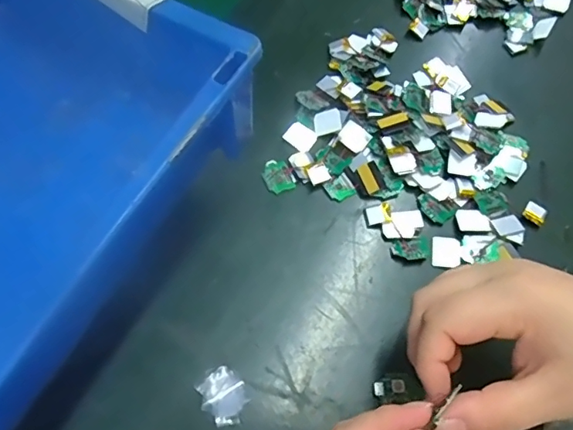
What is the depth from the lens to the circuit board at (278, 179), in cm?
36.4
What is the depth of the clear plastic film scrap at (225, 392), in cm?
29.7
